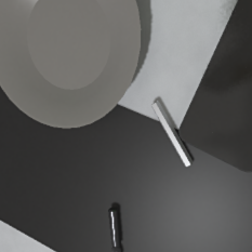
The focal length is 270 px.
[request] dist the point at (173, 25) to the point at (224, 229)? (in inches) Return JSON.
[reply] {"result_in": 7.6}
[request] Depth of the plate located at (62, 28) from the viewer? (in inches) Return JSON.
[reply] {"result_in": 10.9}
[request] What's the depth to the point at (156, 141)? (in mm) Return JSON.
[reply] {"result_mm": 260}
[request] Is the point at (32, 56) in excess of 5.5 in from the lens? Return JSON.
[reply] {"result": true}
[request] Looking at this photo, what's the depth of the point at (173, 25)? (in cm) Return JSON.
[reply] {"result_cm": 23.8}
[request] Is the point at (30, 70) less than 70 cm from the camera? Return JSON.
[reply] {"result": true}
